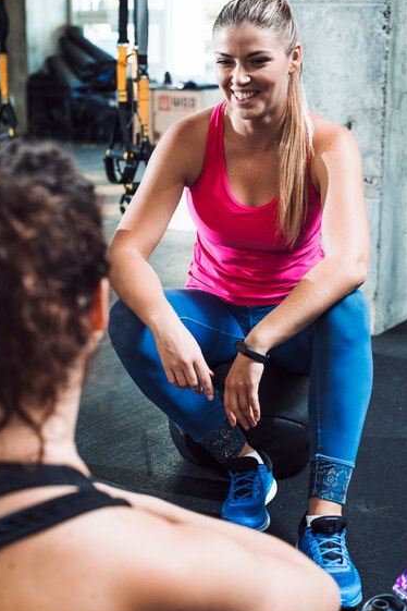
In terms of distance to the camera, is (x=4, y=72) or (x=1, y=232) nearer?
(x=1, y=232)

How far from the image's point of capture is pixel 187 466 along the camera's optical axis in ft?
6.97

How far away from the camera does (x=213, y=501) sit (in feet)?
6.43

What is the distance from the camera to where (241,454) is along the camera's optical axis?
1.93 m

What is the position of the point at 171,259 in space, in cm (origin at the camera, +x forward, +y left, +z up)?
(414, 15, 21)

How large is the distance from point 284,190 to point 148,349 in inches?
16.8

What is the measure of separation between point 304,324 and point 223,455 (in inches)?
15.8

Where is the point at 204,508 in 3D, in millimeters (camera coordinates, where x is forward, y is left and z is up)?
(1930, -1, -437)

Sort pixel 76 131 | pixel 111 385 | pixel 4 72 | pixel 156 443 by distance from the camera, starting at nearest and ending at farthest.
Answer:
pixel 156 443
pixel 111 385
pixel 4 72
pixel 76 131

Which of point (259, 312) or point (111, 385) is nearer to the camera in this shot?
point (259, 312)

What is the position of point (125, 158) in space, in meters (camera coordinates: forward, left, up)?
(4.25, 0.37, 0.70)

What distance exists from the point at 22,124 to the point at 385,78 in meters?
7.62

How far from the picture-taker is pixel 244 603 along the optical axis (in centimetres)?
73

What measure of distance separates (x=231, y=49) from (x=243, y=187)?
0.29 metres

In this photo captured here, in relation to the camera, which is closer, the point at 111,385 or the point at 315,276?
the point at 315,276

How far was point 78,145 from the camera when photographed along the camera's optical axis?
8645 mm

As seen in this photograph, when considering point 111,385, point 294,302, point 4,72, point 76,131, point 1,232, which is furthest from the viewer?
point 76,131

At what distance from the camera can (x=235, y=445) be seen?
6.29 feet

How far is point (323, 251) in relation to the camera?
6.32 ft

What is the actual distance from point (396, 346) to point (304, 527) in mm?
1382

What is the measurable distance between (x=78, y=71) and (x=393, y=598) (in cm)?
888

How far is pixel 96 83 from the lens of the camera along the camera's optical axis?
9.15 meters

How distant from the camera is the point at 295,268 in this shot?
1.94 meters
